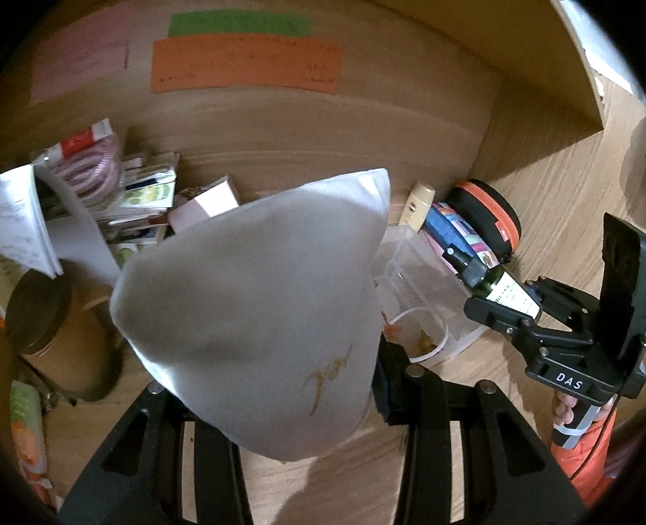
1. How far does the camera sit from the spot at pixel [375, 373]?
about 8.1 centimetres
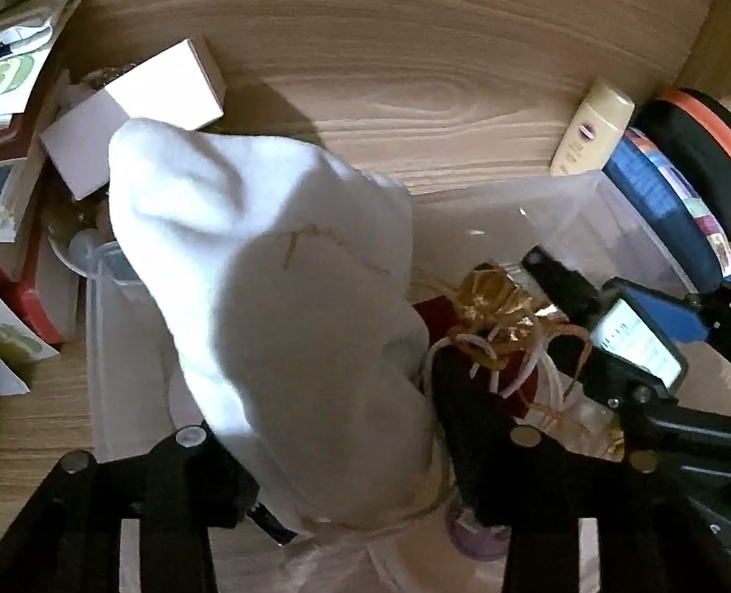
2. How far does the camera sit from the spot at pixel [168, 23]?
about 14.9 centimetres
